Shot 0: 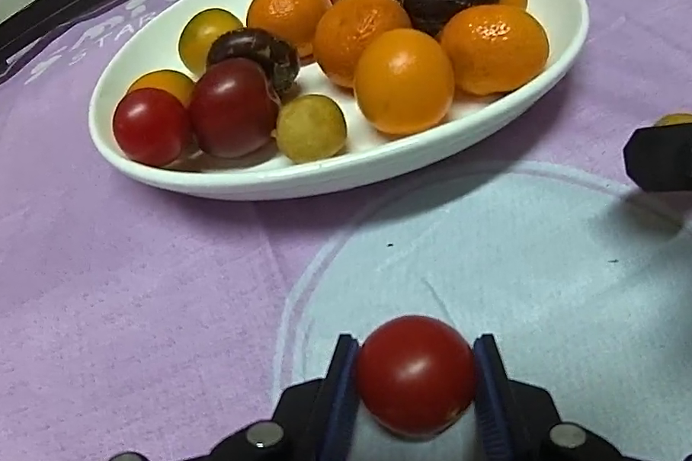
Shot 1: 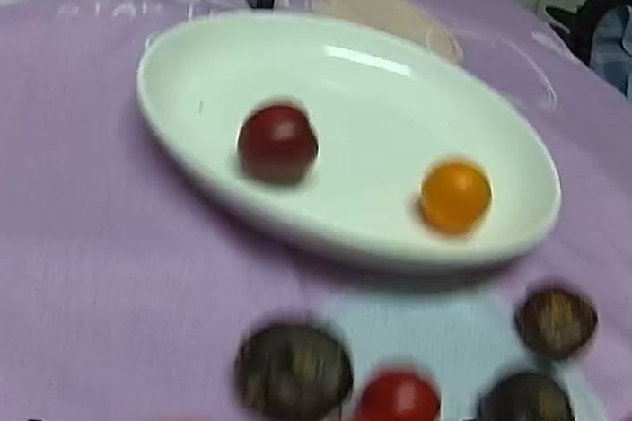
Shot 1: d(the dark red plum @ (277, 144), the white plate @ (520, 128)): 18.9 cm
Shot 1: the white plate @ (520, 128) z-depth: 32.6 cm
